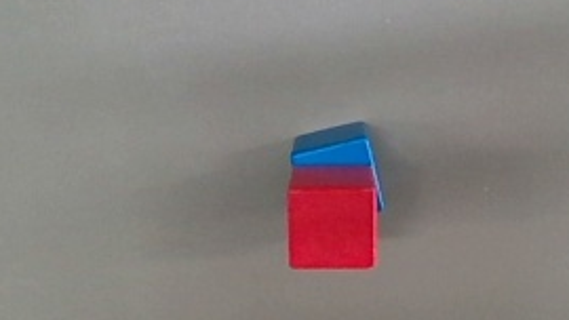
I'm curious how wide the red block is. Give it in cm. A rough figure will do. Answer in JSON.
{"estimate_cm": 5}

Along the viewing direction, how far away is the red block? Give it in cm. A rough figure will do. Answer in JSON.
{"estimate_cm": 46}

